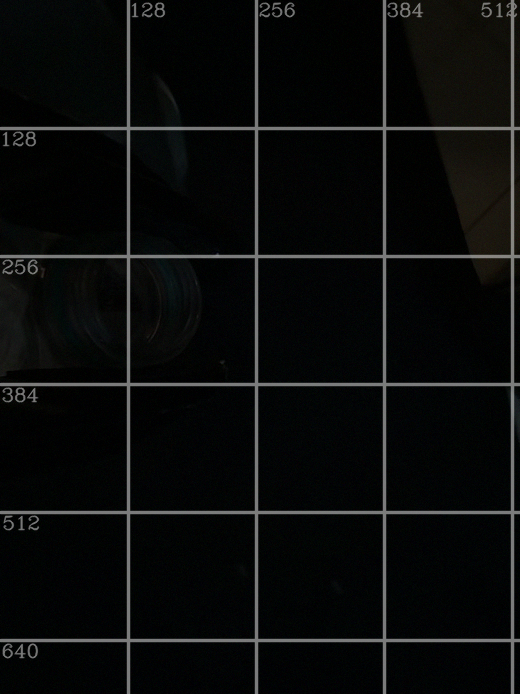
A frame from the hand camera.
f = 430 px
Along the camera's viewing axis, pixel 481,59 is 834 mm out.
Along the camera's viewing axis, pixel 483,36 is 839 mm out.
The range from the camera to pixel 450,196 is 768 mm.
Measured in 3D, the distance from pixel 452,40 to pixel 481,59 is 65 mm.
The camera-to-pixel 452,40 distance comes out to 838 mm.
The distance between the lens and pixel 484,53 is 835 mm.
